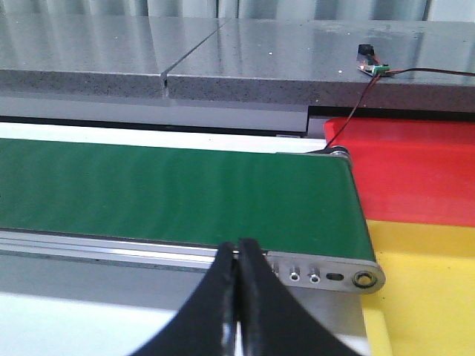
(1) As seen by the hand camera, should the hand move up or down to line up on the yellow plastic tray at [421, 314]?
A. up
B. down
Solution: B. down
(2) How far do I shift left or right to line up with the yellow plastic tray?
A. right by 0.143 m
B. left by 0.143 m
Solution: A. right by 0.143 m
(3) Is my end effector aligned on the green conveyor belt inside 0.037 m?
A. No
B. Yes
Solution: A. No
(4) what's the forward distance to the yellow plastic tray from the fingertips along the gripper's axis
A. 0.136 m
B. 0.281 m
Solution: A. 0.136 m
